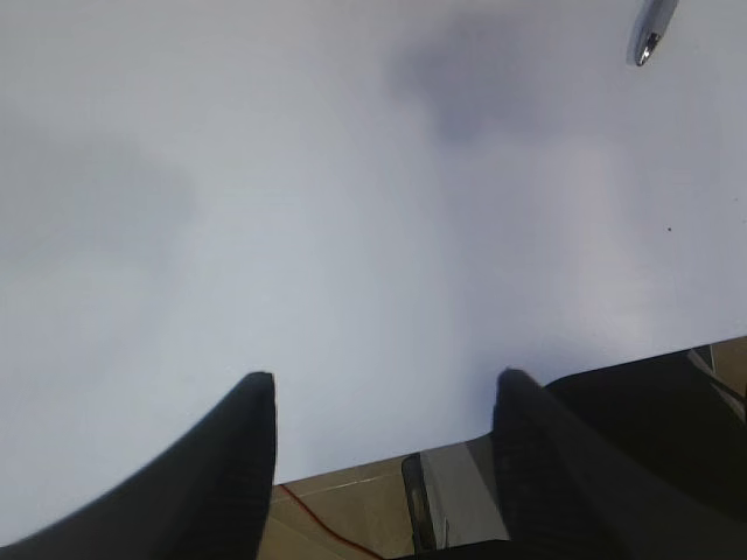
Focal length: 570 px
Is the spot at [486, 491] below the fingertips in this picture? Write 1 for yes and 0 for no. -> 1
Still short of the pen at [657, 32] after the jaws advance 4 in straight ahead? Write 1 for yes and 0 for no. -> 1
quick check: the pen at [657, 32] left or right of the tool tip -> right
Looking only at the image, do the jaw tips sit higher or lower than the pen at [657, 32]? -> lower
